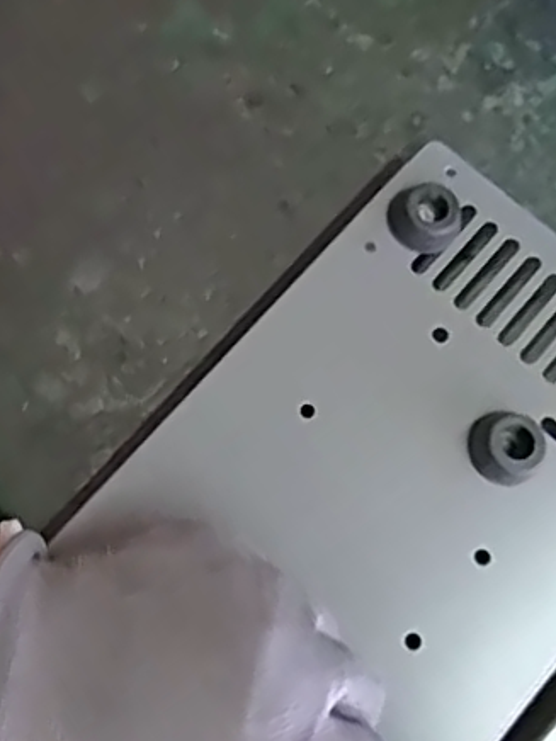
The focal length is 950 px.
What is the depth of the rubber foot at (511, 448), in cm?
32.4
